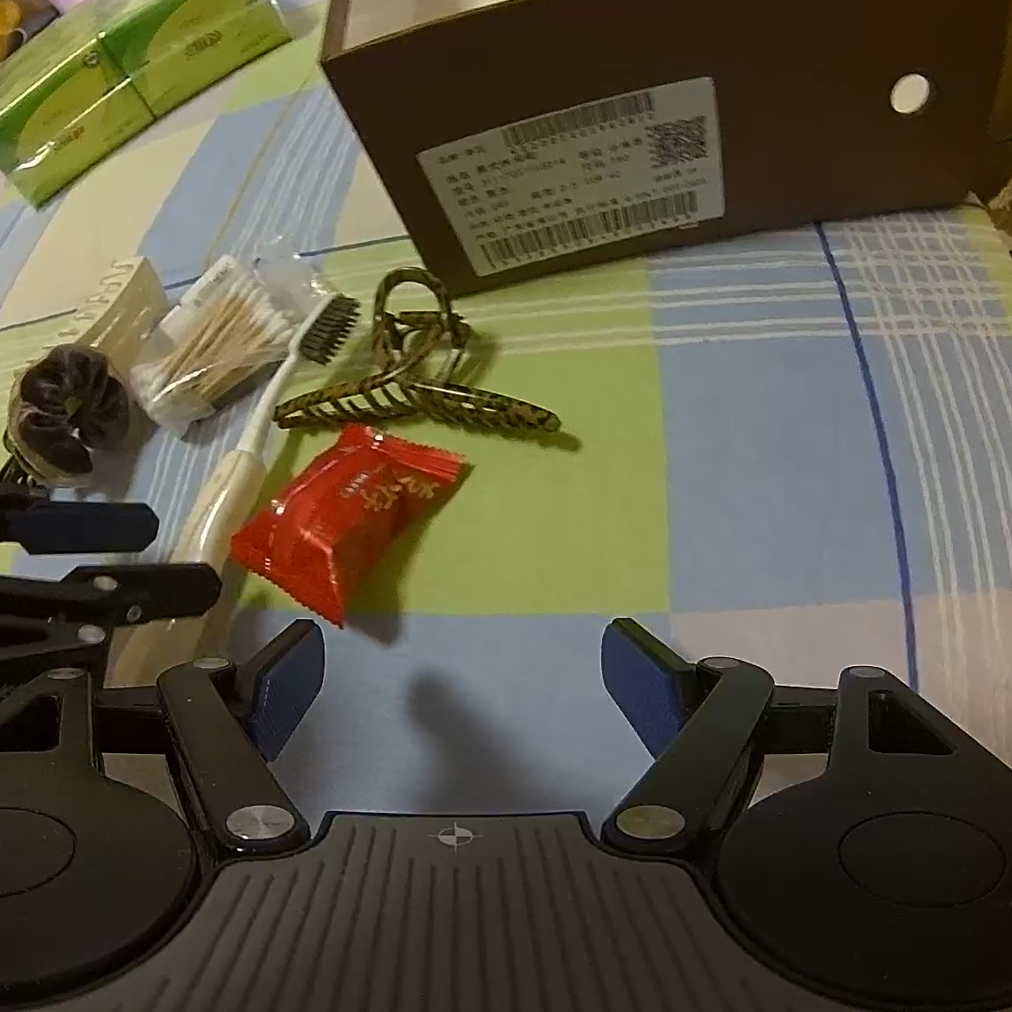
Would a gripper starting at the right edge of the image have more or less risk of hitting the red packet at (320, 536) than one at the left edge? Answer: less
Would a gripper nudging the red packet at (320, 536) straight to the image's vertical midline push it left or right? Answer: right
